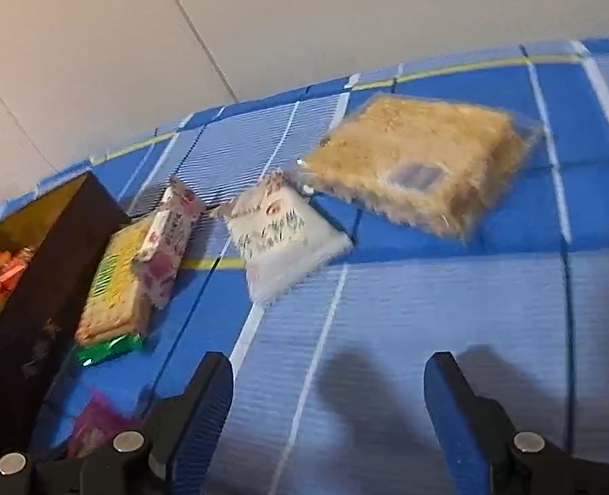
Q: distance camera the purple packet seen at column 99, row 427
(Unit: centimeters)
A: Roughly 14.9 cm from the viewpoint.
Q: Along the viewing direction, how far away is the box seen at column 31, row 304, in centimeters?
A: The box seen at column 31, row 304 sits about 21.4 cm away.
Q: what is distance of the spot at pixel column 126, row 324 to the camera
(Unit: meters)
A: 0.205 m from the camera.
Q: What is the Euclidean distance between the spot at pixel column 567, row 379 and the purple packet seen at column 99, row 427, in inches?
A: Just about 6.9 in.
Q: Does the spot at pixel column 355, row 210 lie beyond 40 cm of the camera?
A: No
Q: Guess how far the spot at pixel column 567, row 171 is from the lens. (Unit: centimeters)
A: Depth: 15.9 cm.
